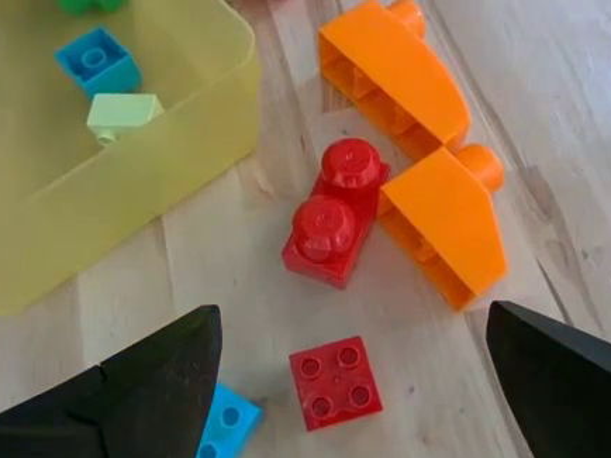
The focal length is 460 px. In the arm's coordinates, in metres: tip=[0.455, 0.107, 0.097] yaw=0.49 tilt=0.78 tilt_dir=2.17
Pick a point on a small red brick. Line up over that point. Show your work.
Small red brick: pixel (337, 381)
Where the gripper would land: (371, 380)
Error right in the picture ≈ -0.014 m
Error up in the picture ≈ -0.001 m
Picture right, in the arm's axes = (cos(yaw), sin(yaw)) = (cos(0.49), sin(0.49)) = (0.882, 0.471)
Picture up, in the arm's axes = (-sin(yaw), cos(yaw)) = (-0.471, 0.882)
Move = error right · picture right + error up · picture up = -0.014 · (0.882, 0.471) + (-0.001) · (-0.471, 0.882) = (-0.012, -0.007) m
Goal = tip + move = (0.455, 0.107) + (-0.012, -0.007) = (0.443, 0.100) m
Distance to move = √((-0.012)² + (-0.007)²) = 0.014 m
Already lined up (within 0.02 m)? 0.014 < 0.02, so yes
